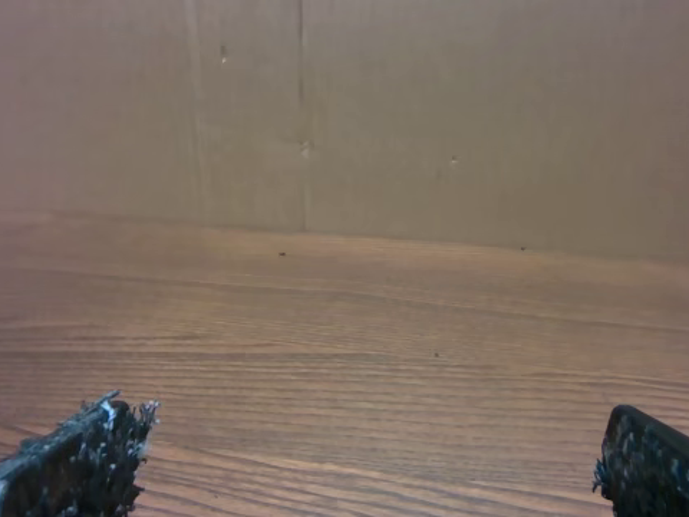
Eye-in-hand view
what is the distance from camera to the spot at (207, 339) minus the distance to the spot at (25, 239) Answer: -205 mm
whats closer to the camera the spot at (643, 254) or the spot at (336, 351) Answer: the spot at (336, 351)
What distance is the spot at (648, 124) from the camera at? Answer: 512 mm
